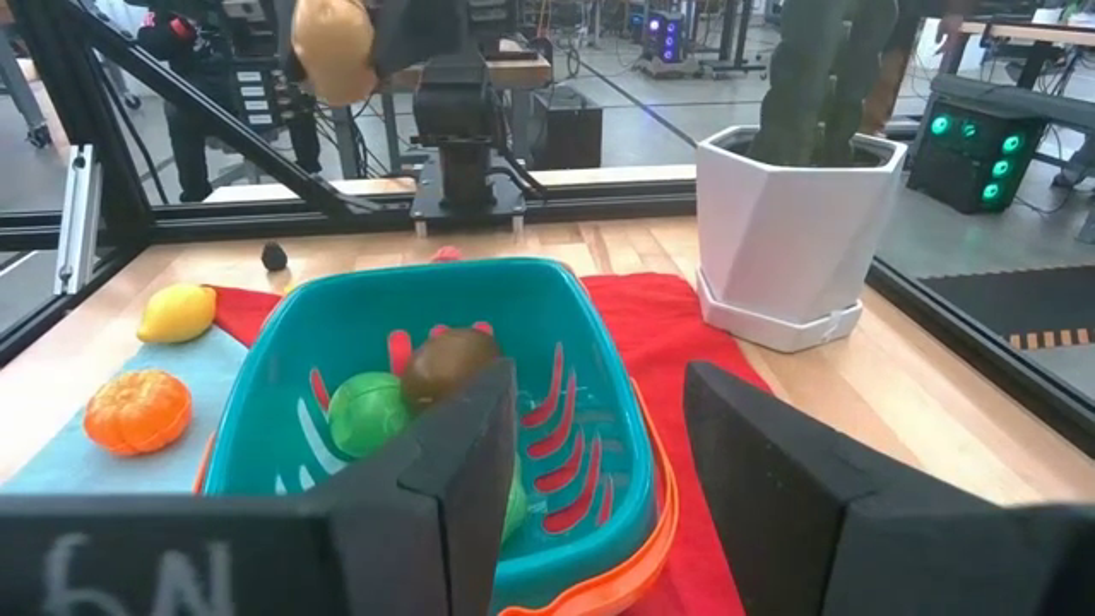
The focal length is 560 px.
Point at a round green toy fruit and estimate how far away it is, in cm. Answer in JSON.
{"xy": [366, 411], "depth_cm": 30.2}
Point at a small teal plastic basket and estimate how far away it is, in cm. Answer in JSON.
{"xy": [351, 315], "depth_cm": 34.1}
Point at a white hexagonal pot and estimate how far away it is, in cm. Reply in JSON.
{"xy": [793, 219], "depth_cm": 36.9}
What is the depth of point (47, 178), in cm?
311.6
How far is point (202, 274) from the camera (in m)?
0.54
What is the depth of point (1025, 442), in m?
0.34
